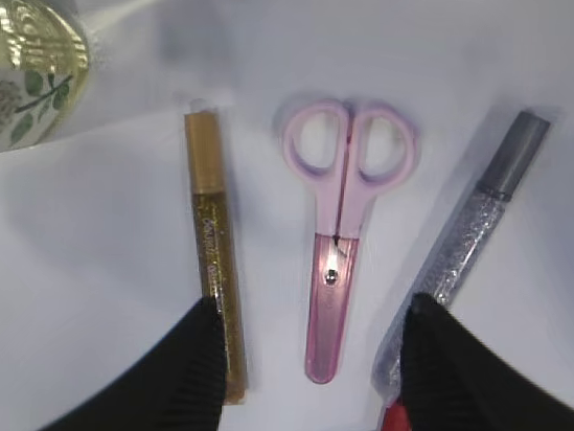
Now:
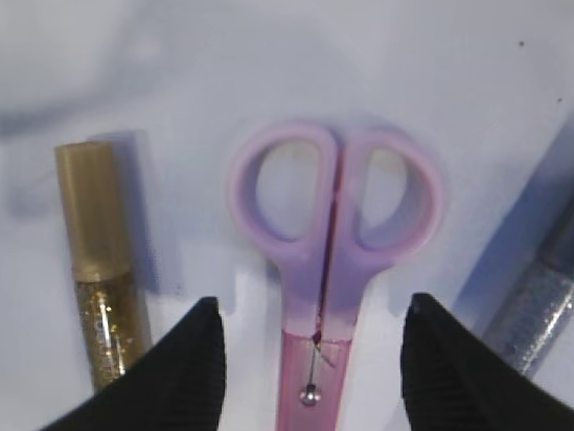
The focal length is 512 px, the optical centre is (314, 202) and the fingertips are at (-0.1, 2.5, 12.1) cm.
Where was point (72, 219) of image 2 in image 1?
[192, 156]
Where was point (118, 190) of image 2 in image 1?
[218, 142]
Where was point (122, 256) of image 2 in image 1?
[219, 182]
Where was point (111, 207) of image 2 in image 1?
[214, 151]
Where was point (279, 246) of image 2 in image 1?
[313, 178]
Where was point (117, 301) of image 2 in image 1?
[215, 207]
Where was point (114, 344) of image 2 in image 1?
[213, 233]
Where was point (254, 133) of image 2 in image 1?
[299, 107]
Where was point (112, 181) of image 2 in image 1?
[214, 136]
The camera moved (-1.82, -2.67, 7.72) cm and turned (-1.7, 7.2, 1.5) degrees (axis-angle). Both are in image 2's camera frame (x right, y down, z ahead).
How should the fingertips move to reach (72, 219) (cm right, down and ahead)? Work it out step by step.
Match in image 1: (192, 156)
Lens distortion: small
With the camera's turn undone = (192, 156) rotated by (1.7, -7.2, -1.5) degrees = (120, 143)
Parallax in y = 143 - 219 = -76 px
Pixels from centre = 143 - 202 = -59 px
Depth = (focal length · move down - pixels from centre · move ahead) / parallax = (512 · (-2.67) - (-59) · 7.72) / (-76) = (-1367.04 - (-455.48)) / (-76) = -911.56 / (-76) = 12.0 cm
Right of the camera = (x - centre x) · depth / focal length = (72 - 314) · 12.0 / 512 = -5.7 cm
Down from the camera = (y - centre y) · depth / focal length = (219 - 202) · 12.0 / 512 = 0.4 cm
Offset = (right, down, depth) - fingertips = (-5.7, 0.4, 12.0) - (-0.1, 2.5, 12.1) = (-5.6, -2.1, -0.1) cm
Between the fingers? no
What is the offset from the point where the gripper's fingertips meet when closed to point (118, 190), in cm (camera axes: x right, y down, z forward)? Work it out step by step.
Match in image 1: (218, 142)
Lens distortion: small
With the camera's turn undone = (218, 142) rotated by (1.7, -7.2, -1.5) degrees = (147, 128)
Parallax in y = 128 - 190 = -62 px
Pixels from centre = 128 - 202 = -74 px
Depth = (focal length · move down - pixels from centre · move ahead) / parallax = (512 · (-2.67) - (-74) · 7.72) / (-62) = (-1367.04 - (-571.28)) / (-62) = -795.76 / (-62) = 12.8 cm
Right of the camera = (x - centre x) · depth / focal length = (118 - 314) · 12.8 / 512 = -4.9 cm
Down from the camera = (y - centre y) · depth / focal length = (190 - 202) · 12.8 / 512 = -0.3 cm
Offset = (right, down, depth) - fingertips = (-4.9, -0.3, 12.8) - (-0.1, 2.5, 12.1) = (-4.8, -2.8, 0.7) cm
Between the fingers? no
